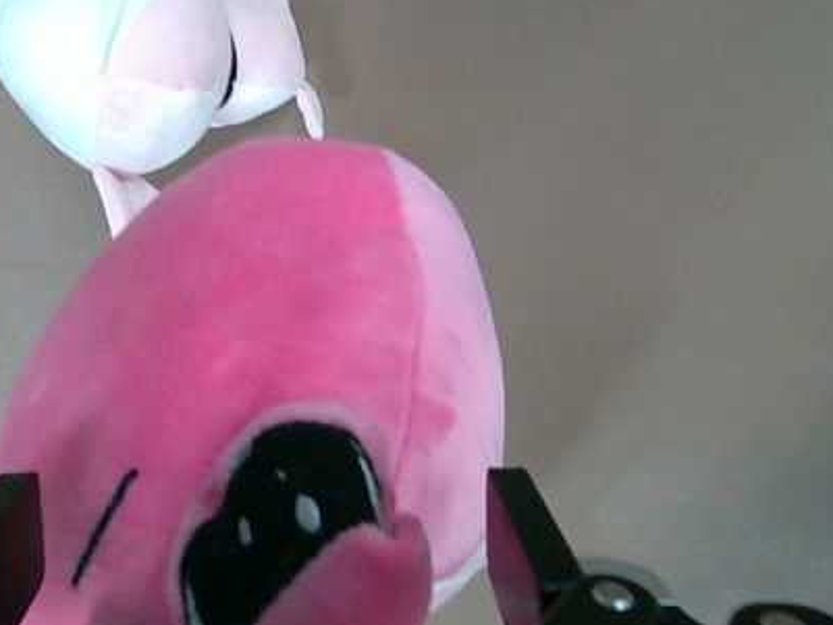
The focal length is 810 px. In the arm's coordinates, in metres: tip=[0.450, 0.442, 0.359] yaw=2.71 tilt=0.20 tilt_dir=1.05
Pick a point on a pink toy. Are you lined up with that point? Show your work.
Pink toy: at (254, 414)
Going straight down, the gripper lands at: (263, 486)
Gap right in the image ≈ 0.000 m
Gap up in the image ≈ 0.026 m
Image right, in the arm's axes = (cos(yaw), sin(yaw)) = (cos(2.71), sin(2.71)) = (-0.908, 0.418)
Image up, in the arm's axes = (-sin(yaw), cos(yaw)) = (-0.418, -0.908)
Move = gap right × image right + gap up × image up = 0.000 × (-0.908, 0.418) + 0.026 × (-0.418, -0.908) = (-0.011, -0.024) m
Target = tip + move = (0.450, 0.442) + (-0.011, -0.024) = (0.439, 0.418) m
Distance to move = √((-0.011)² + (-0.024)²) = 0.026 m
Lined up (within 0.02 m)? 0.026 ≥ 0.02, so no
